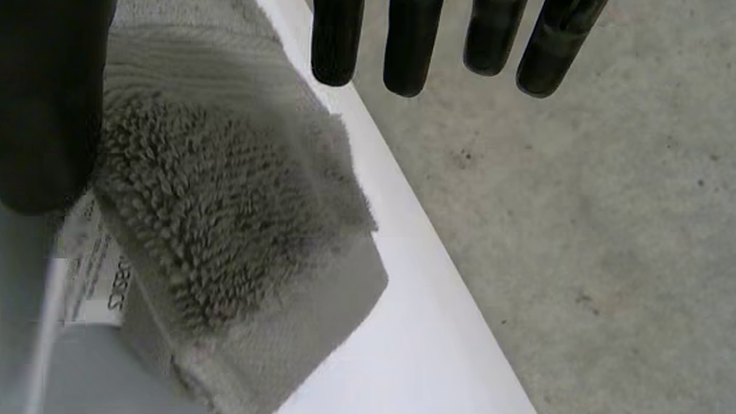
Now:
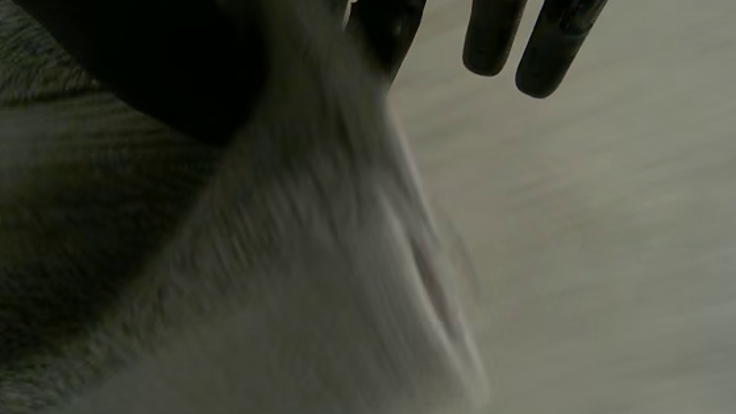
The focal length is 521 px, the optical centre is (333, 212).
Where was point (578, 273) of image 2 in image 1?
out of view
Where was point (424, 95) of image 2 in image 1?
out of view
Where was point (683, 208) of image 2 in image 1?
out of view
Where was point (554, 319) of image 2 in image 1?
out of view
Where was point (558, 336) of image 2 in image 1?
out of view
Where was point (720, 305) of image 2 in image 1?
out of view
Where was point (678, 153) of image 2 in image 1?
out of view
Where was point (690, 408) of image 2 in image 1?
out of view
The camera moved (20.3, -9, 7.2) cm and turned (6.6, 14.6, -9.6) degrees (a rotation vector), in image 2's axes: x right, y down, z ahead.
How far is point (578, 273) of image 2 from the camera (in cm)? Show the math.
Same point in image 1: out of view, so can't triangulate
Depth ≈ 50.9 cm
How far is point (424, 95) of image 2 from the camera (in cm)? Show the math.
Same point in image 1: out of view, so can't triangulate
Depth ≈ 55.9 cm
